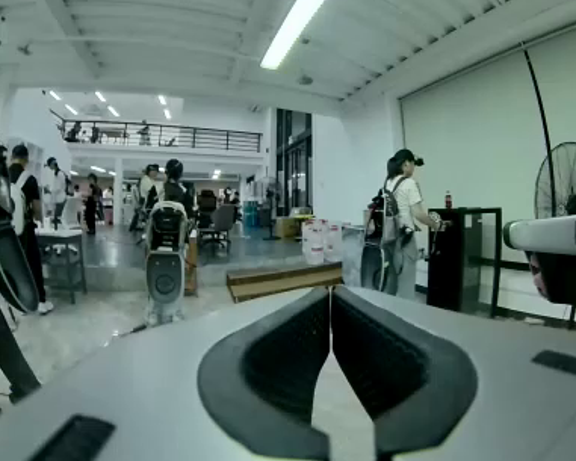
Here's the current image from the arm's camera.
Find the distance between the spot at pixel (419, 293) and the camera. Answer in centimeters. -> 252.7 cm
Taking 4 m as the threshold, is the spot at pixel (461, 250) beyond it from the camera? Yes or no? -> No
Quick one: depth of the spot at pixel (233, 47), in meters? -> 2.061 m
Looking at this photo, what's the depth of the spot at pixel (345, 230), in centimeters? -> 300.6 cm
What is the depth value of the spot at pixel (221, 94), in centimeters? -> 288.4 cm
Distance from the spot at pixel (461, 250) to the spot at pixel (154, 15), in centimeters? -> 353.5 cm
